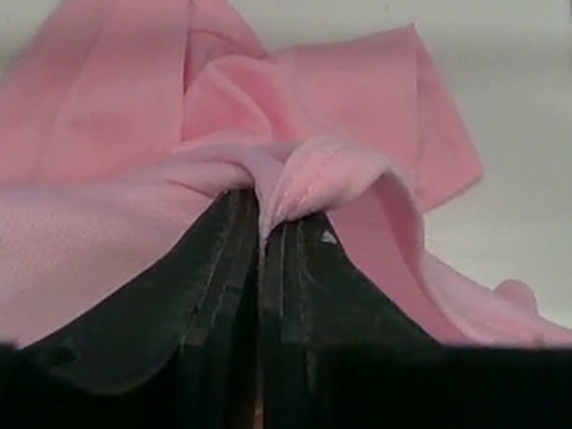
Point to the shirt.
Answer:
(264, 160)

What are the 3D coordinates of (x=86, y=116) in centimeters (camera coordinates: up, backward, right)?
(5.7, -45.2, -11.6)

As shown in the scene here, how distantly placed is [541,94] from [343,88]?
15.4 cm

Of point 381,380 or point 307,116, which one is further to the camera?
point 307,116

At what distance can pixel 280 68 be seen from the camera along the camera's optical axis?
0.482 metres

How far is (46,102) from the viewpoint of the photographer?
1.477 feet

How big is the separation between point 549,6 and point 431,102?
0.422ft

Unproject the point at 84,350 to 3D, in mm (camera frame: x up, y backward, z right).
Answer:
(-13, -76, -19)

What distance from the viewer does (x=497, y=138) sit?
1.764ft

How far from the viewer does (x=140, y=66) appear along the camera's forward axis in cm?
46.2

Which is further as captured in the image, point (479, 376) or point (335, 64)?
point (335, 64)

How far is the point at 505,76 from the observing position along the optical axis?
545mm

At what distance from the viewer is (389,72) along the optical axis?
517mm

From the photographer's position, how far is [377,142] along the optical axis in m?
0.504

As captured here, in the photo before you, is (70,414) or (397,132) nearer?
(70,414)

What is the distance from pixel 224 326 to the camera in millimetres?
90

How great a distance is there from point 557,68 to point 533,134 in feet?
0.183
